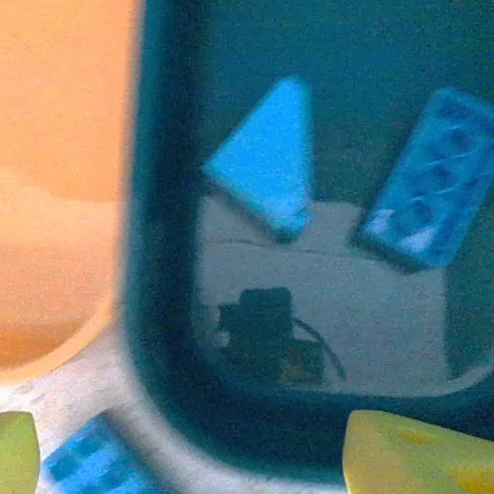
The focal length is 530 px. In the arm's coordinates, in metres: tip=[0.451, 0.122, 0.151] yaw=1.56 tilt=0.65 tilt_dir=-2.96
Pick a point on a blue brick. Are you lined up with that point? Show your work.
Blue brick: at (419, 218)
Where the gripper would land if lowered straight down: (233, 379)
Error right in the picture ~ 0.074 m
Error up in the picture ~ 0.062 m
Picture right, in the arm's axes = (cos(yaw), sin(yaw)) = (cos(1.56), sin(1.56)) = (0.011, 1.000)
Picture up, in the arm's axes = (-sin(yaw), cos(yaw)) = (-1.000, 0.011)
Move = error right * picture right + error up * picture up = 0.074 * (0.011, 1.000) + 0.062 * (-1.000, 0.011) = (-0.061, 0.075) m
Target = tip + move = (0.451, 0.122) + (-0.061, 0.075) = (0.390, 0.197) m
Distance to move = sqrt((-0.061)**2 + 0.075**2) = 0.097 m
Lined up (within 0.02 m)? 0.097 >= 0.02, so no
